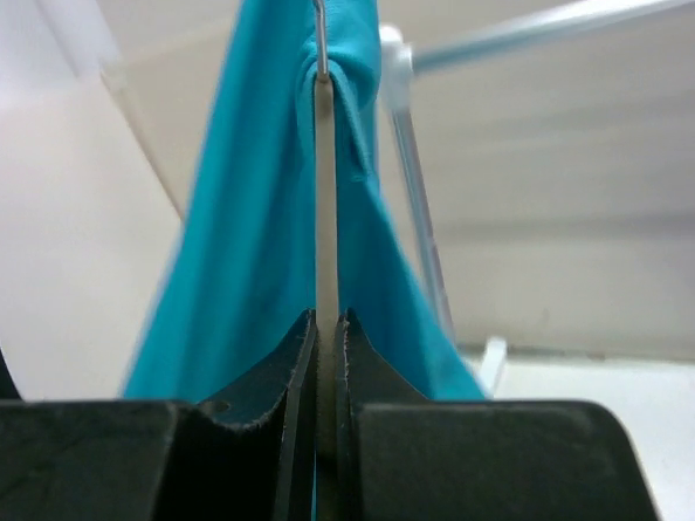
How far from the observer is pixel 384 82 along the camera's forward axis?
1.220ft

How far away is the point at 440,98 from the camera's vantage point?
592 millimetres

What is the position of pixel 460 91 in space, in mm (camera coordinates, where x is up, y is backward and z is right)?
(211, -578, 141)

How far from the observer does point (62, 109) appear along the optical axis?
0.70 meters

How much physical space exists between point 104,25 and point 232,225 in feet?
2.42

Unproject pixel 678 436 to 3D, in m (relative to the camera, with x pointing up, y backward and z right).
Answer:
(-0.205, -0.533, 0.385)

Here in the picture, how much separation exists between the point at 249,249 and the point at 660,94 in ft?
1.74

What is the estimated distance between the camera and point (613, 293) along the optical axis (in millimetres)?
635

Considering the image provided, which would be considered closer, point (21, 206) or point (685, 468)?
point (685, 468)

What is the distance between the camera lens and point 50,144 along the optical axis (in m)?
0.68

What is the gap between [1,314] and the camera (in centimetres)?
62.5

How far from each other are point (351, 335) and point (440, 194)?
1.874 feet

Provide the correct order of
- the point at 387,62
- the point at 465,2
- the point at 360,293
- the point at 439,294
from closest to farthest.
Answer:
the point at 360,293
the point at 387,62
the point at 439,294
the point at 465,2

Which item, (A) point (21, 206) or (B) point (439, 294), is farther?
(A) point (21, 206)

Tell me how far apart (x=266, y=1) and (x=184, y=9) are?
1.982ft

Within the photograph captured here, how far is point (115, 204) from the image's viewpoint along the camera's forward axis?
0.77 metres

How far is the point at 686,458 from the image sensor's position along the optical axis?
510 mm

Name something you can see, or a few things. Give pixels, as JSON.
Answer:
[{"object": "thin grey clothes hanger", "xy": [327, 177]}]
